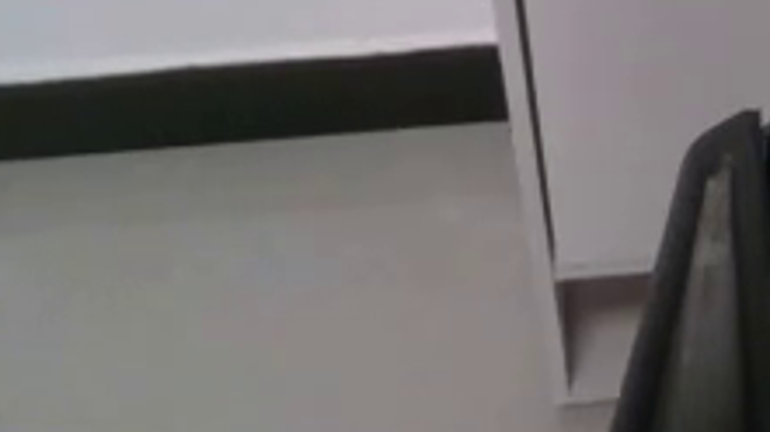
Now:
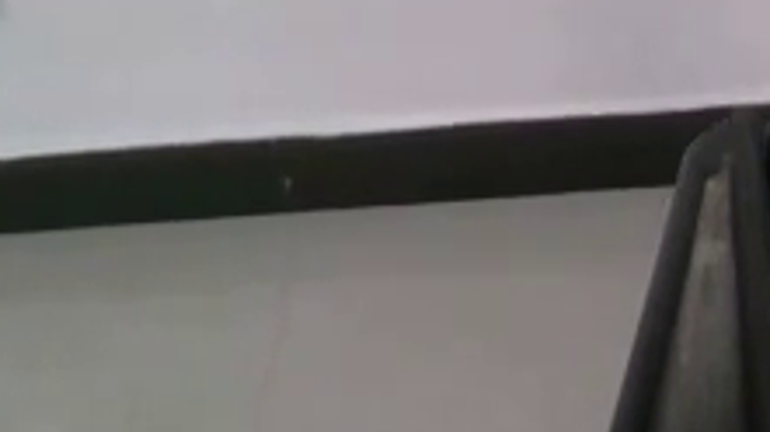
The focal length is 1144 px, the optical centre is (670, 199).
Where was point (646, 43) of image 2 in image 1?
out of view
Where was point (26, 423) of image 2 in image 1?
out of view
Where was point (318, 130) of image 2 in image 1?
[0, 79]
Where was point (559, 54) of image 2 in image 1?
out of view
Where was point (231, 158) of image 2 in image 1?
out of view
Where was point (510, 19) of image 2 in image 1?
out of view
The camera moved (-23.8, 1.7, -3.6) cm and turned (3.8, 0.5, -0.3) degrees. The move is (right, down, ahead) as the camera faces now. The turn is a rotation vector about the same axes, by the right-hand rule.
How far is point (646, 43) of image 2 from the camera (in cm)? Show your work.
Same point in image 1: out of view, so can't triangulate
Estimated depth ≈ 87.8 cm
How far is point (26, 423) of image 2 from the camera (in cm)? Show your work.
Same point in image 1: out of view, so can't triangulate
Estimated depth ≈ 80.6 cm
